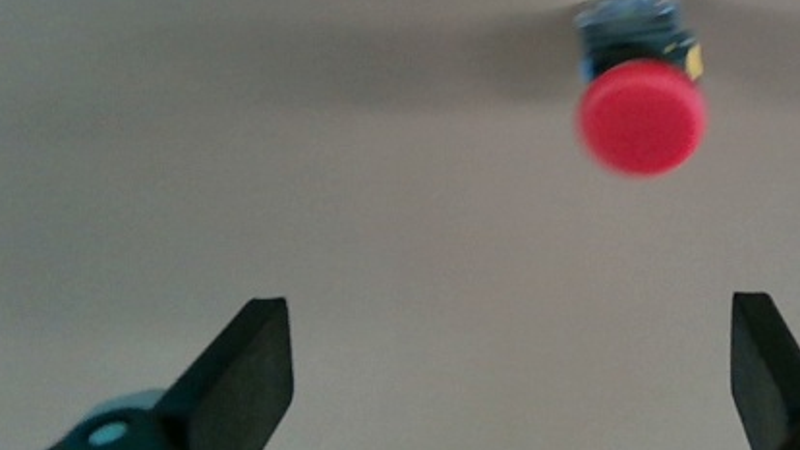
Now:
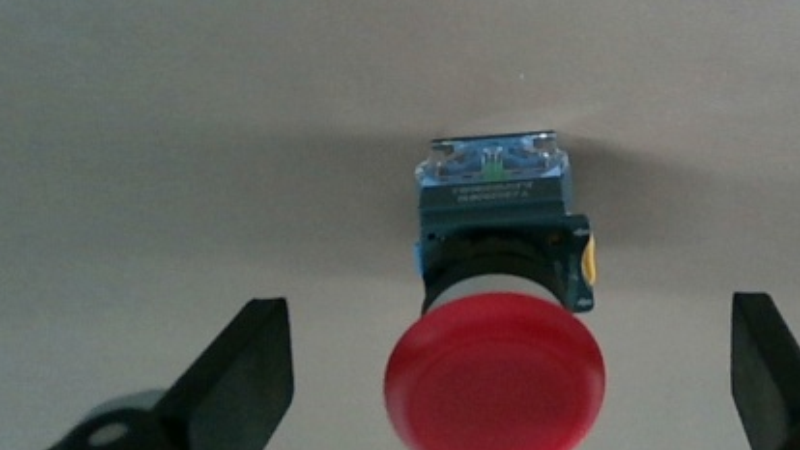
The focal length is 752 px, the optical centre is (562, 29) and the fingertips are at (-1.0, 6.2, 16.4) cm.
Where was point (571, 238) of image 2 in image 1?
[679, 47]
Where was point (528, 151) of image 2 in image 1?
[649, 2]
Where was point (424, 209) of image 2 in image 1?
[583, 38]
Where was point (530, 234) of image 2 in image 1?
[652, 46]
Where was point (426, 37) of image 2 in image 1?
out of view
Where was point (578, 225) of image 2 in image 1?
[683, 38]
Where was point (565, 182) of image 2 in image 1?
[673, 17]
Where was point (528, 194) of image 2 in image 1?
[649, 24]
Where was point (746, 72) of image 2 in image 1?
out of view
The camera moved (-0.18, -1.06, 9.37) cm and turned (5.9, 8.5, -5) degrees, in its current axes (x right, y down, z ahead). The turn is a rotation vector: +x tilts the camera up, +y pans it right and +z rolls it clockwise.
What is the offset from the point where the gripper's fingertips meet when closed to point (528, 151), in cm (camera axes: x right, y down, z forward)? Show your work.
Match in image 1: (649, 2)
Lens distortion: small
Without the rotation = (649, 2) rotated by (-5.9, -8.5, 5) degrees = (536, 82)
Disparity in y = 82 - 151 = -69 px
Pixels from centre = 82 - 29 = 53 px
Depth = (focal length * move down - pixels from centre * move ahead) / disparity = (752 * (-1.06) - 53 * 9.37) / (-69) = (-797.12 - 496.61) / (-69) = -1293.73 / (-69) = 18.7 cm
Right of the camera = (x - centre x) * depth / focal length = (528 - 562) * 18.7 / 752 = -0.8 cm
Down from the camera = (y - centre y) * depth / focal length = (151 - 29) * 18.7 / 752 = 3.0 cm
Offset = (right, down, depth) - fingertips = (-0.8, 3.0, 18.7) - (-1.0, 6.2, 16.4) = (0.2, -3.2, 2.3) cm
Between the fingers? no
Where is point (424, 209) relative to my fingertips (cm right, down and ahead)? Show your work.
Match in image 1: (583, 38)
Lens distortion: small
Without the rotation = (583, 38) rotated by (-5.9, -8.5, 5) degrees = (467, 113)
Disparity in y = 113 - 209 = -96 px
Pixels from centre = 113 - 29 = 84 px
Depth = (focal length * move down - pixels from centre * move ahead) / disparity = (752 * (-1.06) - 84 * 9.37) / (-96) = (-797.12 - 787.08) / (-96) = -1584.2 / (-96) = 16.5 cm
Right of the camera = (x - centre x) * depth / focal length = (424 - 562) * 16.5 / 752 = -3.0 cm
Down from the camera = (y - centre y) * depth / focal length = (209 - 29) * 16.5 / 752 = 3.9 cm
Offset = (right, down, depth) - fingertips = (-3.0, 3.9, 16.5) - (-1.0, 6.2, 16.4) = (-2.0, -2.3, 0.1) cm
Between the fingers? no
